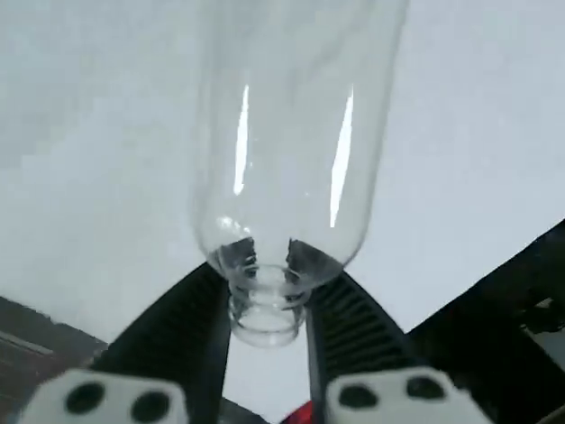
Camera-to-spot at (66,41) range (mm)? Answer in a sentence. -> The depth of the spot at (66,41) is 214 mm.
Which is nearer to us in this shot, the spot at (535,50) or the spot at (424,299)? Answer in a sentence. -> Of the spot at (535,50) and the spot at (424,299), the one in front from the camera's view is the spot at (535,50).
What's the length of the vector from the spot at (126,404) to the spot at (505,215) (mm)? Answer in a sentence. -> A straight line from the spot at (126,404) to the spot at (505,215) would be 412 mm long.
Answer this for the image: the spot at (126,404) closer to the camera than the spot at (167,90)? Answer yes or no. -> Yes
Report the point-to-point distance between the spot at (167,90) and the spot at (535,50). Report lengths in mm. Answer in a sentence. -> In the real scene, the spot at (167,90) and the spot at (535,50) are separated by 287 mm, point to point.
Could you tell me how far apart the spot at (90,104) and the spot at (66,41) really are (mm)? Answer in a sentence. -> A straight line from the spot at (90,104) to the spot at (66,41) would be 33 mm long.
What distance separates the spot at (90,104) from the camera (mm)? Answer in a sentence. -> The estimated depth of the spot at (90,104) from the camera is 231 mm.
